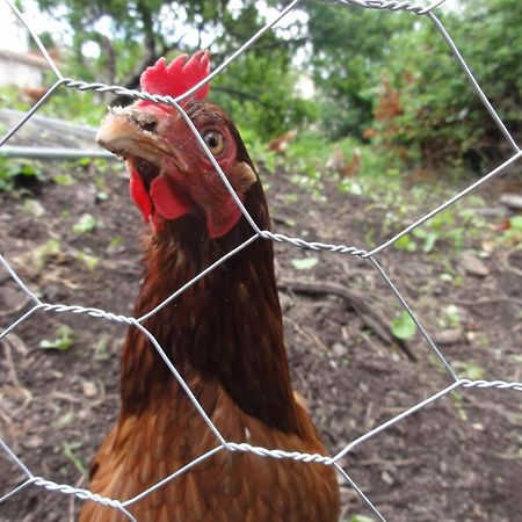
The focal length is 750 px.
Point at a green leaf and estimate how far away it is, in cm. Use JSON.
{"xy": [60, 340], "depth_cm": 87.4}
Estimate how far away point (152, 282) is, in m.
0.558
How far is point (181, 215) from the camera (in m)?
0.528
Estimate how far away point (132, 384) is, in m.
0.583
